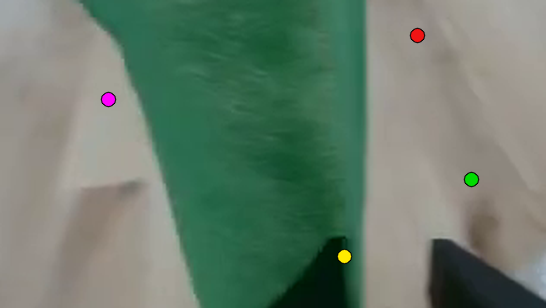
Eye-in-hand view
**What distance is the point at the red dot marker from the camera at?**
33.2 cm.

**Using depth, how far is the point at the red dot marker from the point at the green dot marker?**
11.8 cm.

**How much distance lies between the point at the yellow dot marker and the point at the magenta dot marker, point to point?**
25.7 cm.

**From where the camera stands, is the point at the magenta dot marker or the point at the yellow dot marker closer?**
The point at the yellow dot marker.

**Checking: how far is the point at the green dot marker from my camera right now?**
24.9 cm.

